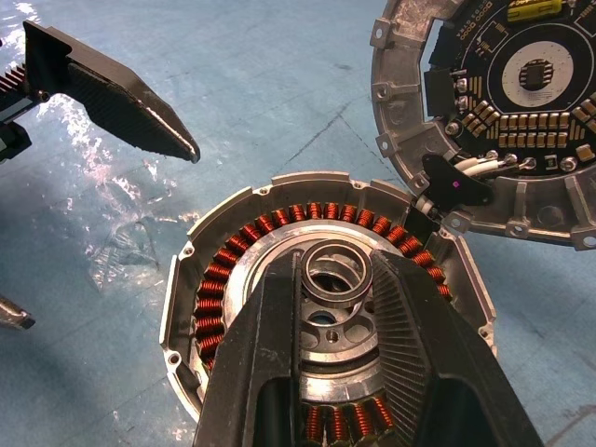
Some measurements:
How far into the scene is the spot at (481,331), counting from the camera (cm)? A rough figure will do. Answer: That's 10 cm.
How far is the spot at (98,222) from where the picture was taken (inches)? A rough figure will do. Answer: Depth: 7 in.
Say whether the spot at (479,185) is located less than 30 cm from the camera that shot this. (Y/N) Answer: Y
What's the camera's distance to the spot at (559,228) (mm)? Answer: The spot at (559,228) sits about 97 mm away.
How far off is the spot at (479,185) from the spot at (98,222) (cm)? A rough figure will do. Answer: approx 17 cm
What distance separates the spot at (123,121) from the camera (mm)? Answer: Estimated at 134 mm.
